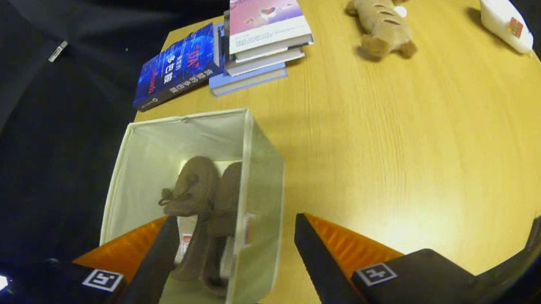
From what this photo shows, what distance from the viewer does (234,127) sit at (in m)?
0.289

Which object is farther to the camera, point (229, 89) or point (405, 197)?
point (229, 89)

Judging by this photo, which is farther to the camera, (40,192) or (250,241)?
(40,192)

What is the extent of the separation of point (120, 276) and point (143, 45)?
1.056 metres

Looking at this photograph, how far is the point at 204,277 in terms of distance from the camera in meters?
0.315

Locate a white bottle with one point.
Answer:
(506, 22)

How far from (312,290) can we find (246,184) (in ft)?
0.840

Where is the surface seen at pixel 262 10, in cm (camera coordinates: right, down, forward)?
(-0.8, -35.0, 43.8)

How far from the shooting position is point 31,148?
0.531 m

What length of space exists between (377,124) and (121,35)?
98.0 centimetres

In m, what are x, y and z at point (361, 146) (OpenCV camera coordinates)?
(0.150, -0.008, 0.379)

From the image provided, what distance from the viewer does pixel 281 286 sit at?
1.088ft

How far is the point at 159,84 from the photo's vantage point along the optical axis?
507 mm

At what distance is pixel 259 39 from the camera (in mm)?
401

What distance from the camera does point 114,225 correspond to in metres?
0.266

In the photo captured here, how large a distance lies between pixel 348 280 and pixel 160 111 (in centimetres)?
58.3

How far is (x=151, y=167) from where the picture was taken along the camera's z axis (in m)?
0.350

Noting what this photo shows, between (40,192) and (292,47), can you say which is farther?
(40,192)
